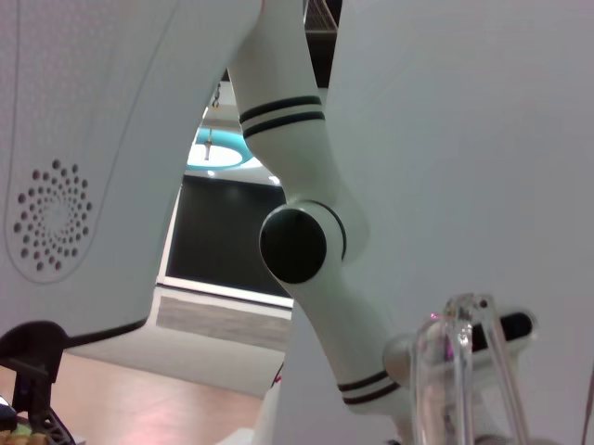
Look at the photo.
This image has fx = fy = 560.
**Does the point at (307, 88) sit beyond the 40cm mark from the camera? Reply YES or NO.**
YES

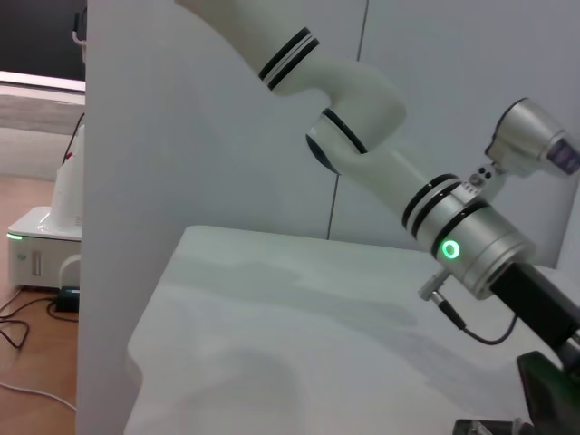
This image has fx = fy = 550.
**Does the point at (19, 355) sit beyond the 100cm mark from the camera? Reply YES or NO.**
YES

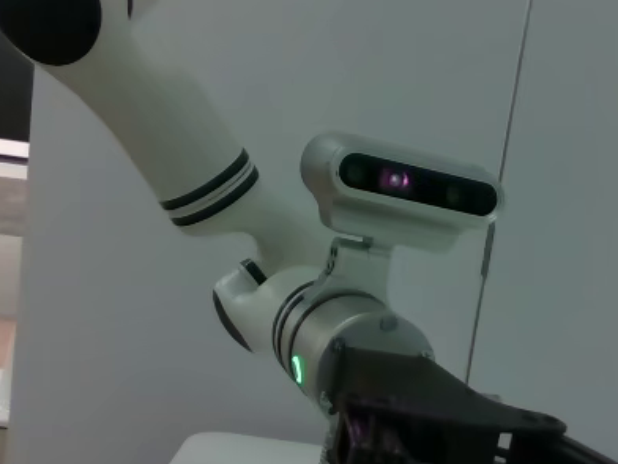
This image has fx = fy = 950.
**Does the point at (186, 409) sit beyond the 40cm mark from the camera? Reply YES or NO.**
YES

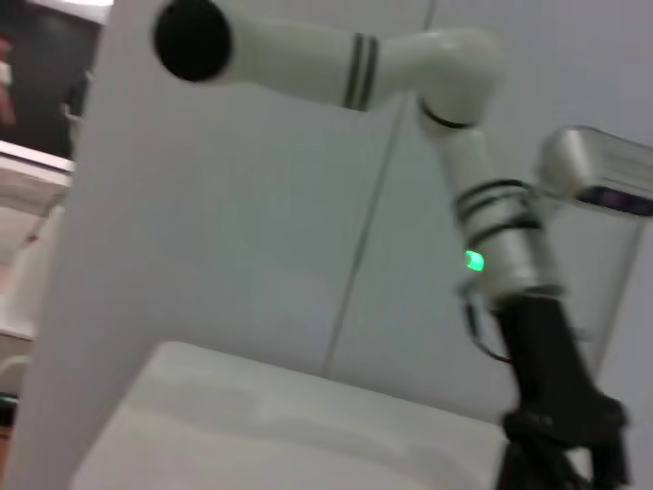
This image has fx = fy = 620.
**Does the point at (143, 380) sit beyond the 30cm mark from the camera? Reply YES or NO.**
YES

